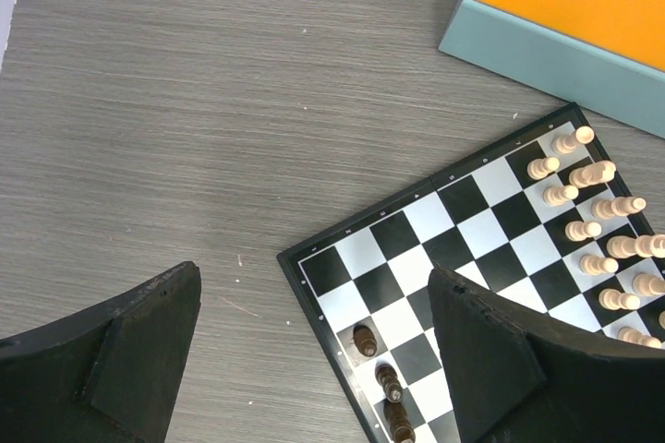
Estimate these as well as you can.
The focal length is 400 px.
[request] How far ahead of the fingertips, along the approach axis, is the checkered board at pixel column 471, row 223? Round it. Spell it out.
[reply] Thirteen centimetres
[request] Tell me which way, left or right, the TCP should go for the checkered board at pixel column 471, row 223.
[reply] Right
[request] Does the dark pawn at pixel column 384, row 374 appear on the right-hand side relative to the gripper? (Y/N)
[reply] Y
